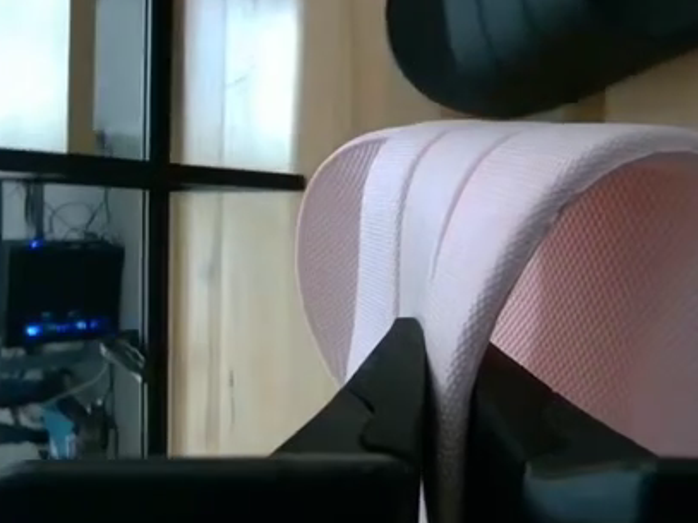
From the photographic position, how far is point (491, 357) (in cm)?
8.5

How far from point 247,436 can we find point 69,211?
9.449 ft

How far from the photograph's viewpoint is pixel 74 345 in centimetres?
297.7

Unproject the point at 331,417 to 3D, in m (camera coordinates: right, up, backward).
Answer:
(-0.002, -0.019, -0.068)

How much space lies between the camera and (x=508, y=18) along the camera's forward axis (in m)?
0.201

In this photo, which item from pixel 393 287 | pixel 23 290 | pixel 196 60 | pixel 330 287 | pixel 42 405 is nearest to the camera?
pixel 393 287

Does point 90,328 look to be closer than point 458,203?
No

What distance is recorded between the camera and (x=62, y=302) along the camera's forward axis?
271.5 cm

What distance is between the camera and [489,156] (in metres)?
0.100

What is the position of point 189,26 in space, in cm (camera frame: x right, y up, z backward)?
(-14.0, 20.8, -49.6)

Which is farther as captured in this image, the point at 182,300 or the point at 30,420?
the point at 30,420

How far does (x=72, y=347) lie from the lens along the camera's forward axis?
120.23 inches

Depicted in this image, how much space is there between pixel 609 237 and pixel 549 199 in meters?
0.053

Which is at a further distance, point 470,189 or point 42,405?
point 42,405

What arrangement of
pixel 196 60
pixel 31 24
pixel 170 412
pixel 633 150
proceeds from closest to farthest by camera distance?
1. pixel 633 150
2. pixel 31 24
3. pixel 196 60
4. pixel 170 412

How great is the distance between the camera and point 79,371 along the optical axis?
317.2 cm

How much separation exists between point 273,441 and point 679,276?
13.70 inches

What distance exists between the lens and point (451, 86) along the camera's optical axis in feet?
0.832

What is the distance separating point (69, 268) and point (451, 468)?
9.643 ft

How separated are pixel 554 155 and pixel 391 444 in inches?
2.01

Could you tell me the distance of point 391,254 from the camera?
5.02 inches

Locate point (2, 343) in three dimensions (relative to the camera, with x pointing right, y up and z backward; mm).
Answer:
(-1541, -367, -2588)

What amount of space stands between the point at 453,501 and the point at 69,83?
283 millimetres
